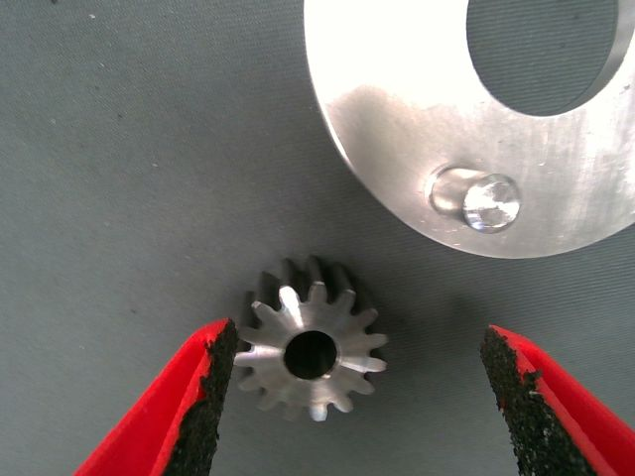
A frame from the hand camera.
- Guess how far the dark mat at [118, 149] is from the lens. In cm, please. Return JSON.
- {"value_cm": 10.2}
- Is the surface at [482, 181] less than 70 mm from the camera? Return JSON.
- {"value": false}
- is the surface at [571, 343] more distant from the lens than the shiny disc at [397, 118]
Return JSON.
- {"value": true}
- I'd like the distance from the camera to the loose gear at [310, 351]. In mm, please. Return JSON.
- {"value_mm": 106}
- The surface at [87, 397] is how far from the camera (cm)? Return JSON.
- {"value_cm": 11.9}
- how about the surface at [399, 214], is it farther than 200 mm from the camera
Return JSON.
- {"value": false}
